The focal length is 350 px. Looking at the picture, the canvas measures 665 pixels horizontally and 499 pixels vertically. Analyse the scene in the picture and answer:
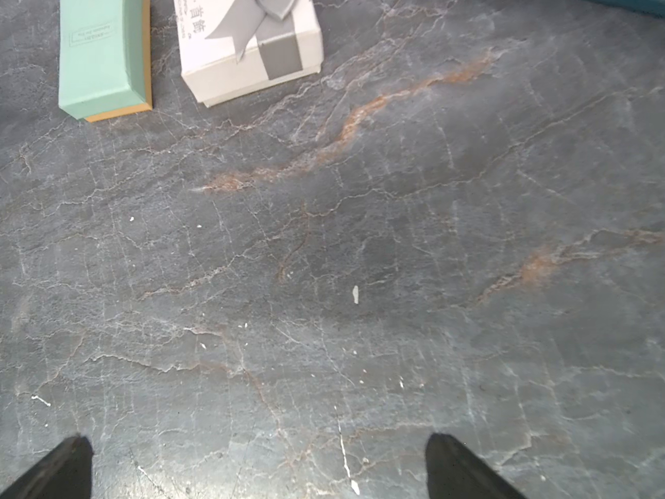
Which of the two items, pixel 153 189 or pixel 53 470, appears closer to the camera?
pixel 53 470

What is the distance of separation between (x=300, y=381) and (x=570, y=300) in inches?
5.24

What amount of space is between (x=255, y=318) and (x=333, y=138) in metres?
0.105

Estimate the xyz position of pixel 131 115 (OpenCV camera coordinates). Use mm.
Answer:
(-133, -83, 208)

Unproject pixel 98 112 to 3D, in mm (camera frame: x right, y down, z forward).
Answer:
(-147, -81, 193)

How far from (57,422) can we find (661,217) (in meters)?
0.336

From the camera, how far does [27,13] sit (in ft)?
0.728

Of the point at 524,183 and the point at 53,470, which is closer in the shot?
the point at 53,470

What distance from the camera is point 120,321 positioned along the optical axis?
191 mm

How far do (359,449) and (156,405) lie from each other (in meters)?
0.116

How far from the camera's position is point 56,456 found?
69mm

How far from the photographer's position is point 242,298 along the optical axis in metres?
0.191

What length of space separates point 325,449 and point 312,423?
0.043 ft

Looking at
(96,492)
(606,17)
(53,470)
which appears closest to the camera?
(53,470)

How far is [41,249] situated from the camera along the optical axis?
198 mm

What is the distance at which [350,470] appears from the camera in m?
0.179

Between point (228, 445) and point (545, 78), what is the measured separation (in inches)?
9.55

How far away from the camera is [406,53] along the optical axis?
206mm

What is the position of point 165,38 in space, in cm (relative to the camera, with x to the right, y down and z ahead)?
(-11.1, -13.1, 21.4)

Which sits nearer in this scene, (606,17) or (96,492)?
(96,492)

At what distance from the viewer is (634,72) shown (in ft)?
0.657

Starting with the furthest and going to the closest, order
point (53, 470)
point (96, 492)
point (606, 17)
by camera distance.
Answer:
1. point (606, 17)
2. point (96, 492)
3. point (53, 470)

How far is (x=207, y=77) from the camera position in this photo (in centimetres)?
17.8
